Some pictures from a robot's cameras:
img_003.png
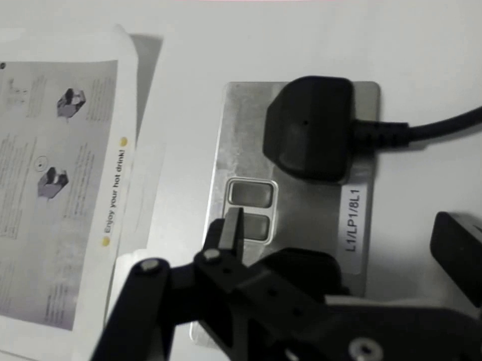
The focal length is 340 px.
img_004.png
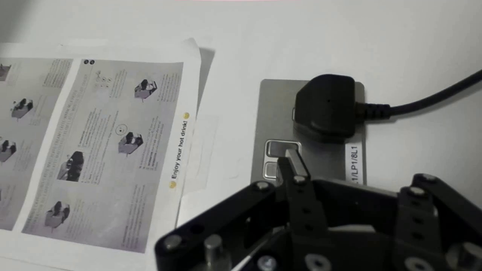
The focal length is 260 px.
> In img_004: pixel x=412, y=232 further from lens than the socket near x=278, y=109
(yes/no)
No
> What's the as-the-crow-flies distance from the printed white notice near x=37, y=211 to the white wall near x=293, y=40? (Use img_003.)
Roughly 7.8 inches in a straight line.
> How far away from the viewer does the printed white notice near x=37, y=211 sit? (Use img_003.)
Maybe 9.2 inches.
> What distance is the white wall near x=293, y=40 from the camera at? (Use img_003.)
Roughly 7.8 inches.
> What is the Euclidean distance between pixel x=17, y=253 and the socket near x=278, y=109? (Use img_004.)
I'd say 10.0 inches.
